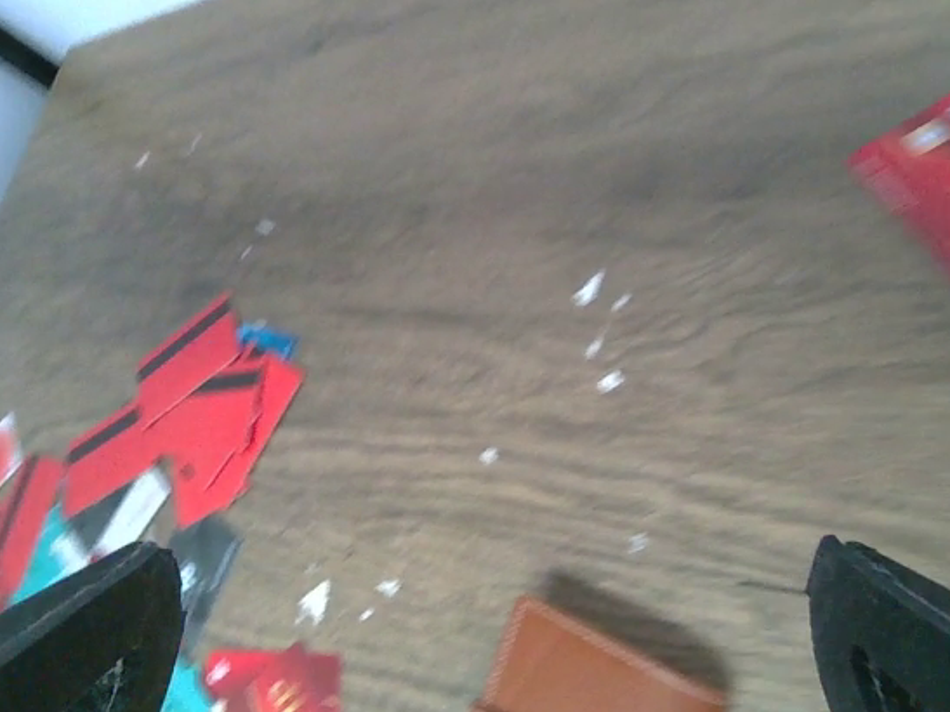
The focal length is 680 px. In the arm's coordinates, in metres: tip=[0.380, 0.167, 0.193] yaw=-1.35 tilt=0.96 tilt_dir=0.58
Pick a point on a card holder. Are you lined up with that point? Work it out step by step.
Card holder: at (568, 692)
Where the gripper would land, going straight down: (718, 629)
Error right in the picture ~ -0.053 m
Error up in the picture ~ -0.020 m
Picture right, in the arm's axes = (cos(yaw), sin(yaw)) = (cos(-1.35), sin(-1.35)) = (0.219, -0.976)
Picture up, in the arm's axes = (-sin(yaw), cos(yaw)) = (0.976, 0.219)
Move = error right * picture right + error up * picture up = -0.053 * (0.219, -0.976) + (-0.020) * (0.976, 0.219) = (-0.031, 0.047) m
New position = tip + move = (0.380, 0.167) + (-0.031, 0.047) = (0.349, 0.214) m
Distance to move = sqrt((-0.031)**2 + 0.047**2) = 0.056 m
Lined up (within 0.02 m)? 0.056 >= 0.02, so no
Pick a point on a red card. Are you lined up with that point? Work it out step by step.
Red card: at (202, 348)
Where the gripper would land, going straight down: (718, 629)
Error right in the picture ~ -0.290 m
Error up in the picture ~ 0.165 m
Picture right, in the arm's axes = (cos(yaw), sin(yaw)) = (cos(-1.35), sin(-1.35)) = (0.219, -0.976)
Picture up, in the arm's axes = (-sin(yaw), cos(yaw)) = (0.976, 0.219)
Move = error right * picture right + error up * picture up = -0.290 * (0.219, -0.976) + 0.165 * (0.976, 0.219) = (0.098, 0.319) m
New position = tip + move = (0.380, 0.167) + (0.098, 0.319) = (0.478, 0.486) m
Distance to move = sqrt(0.098**2 + 0.319**2) = 0.334 m
Lined up (within 0.02 m)? 0.334 >= 0.02, so no
